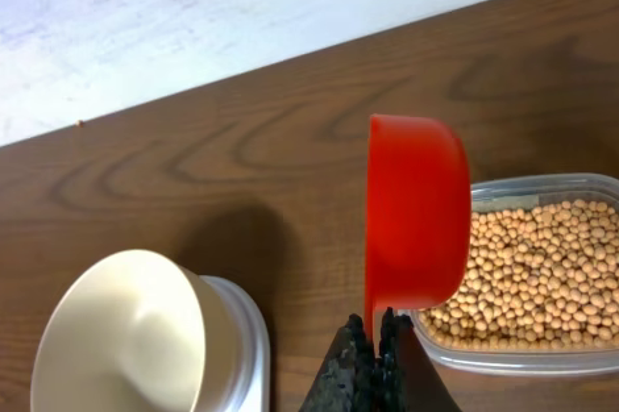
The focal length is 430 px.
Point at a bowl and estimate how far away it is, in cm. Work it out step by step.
Location: (140, 377)
Edge pixels: (40, 346), (248, 346)
Apparent size = 248 - 40 = 208 px
Actual size ≈ 16.5 cm
Depth = focal length · actual size / apparent size = 430 · 16.5 / 208 = 34.1 cm
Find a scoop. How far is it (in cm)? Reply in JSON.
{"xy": [418, 174], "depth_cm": 9.9}
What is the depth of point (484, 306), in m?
0.280
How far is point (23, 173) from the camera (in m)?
0.592
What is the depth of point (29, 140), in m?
0.611
